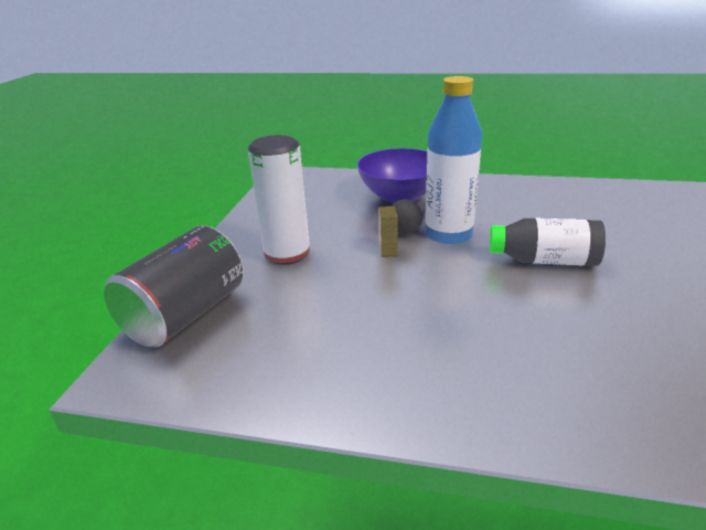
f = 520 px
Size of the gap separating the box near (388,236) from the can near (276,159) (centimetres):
8.1 cm
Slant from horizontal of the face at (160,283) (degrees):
40 deg
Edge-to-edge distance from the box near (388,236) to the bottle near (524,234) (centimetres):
10.1 cm
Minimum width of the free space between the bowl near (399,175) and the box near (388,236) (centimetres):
7.9 cm
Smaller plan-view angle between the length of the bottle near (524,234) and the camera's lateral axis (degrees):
9 deg
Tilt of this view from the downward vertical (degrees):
58 deg
